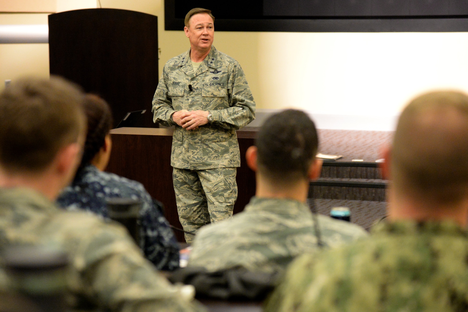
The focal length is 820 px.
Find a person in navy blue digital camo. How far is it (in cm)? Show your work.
Location: (117, 186)
Edges: (85, 100), (168, 269)
Span in pixels = sqrt((168 - 85)**2 + (269 - 100)**2) = 188 px
Physical span ~ 70.9 cm
Distance from the camera = focal length * physical span / span in pixels = 820 * 70.9 / 188 = 309.2 cm
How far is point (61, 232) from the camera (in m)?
2.289
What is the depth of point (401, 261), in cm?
230.2
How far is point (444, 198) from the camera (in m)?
2.383
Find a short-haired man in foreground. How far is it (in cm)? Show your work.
Location: (273, 205)
Edges: (243, 267), (313, 122)
Span in pixels = sqrt((313 - 243)**2 + (267 - 122)**2) = 161 px
Physical span ~ 54.7 cm
Distance from the camera = focal length * physical span / span in pixels = 820 * 54.7 / 161 = 278.6 cm
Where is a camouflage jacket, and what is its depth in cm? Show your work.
Location: (266, 236)
Edges: (192, 249), (362, 228)
Span in pixels = sqrt((362 - 192)**2 + (249 - 228)**2) = 171 px
Physical span ~ 57.2 cm
Distance from the camera = focal length * physical span / span in pixels = 820 * 57.2 / 171 = 274.3 cm
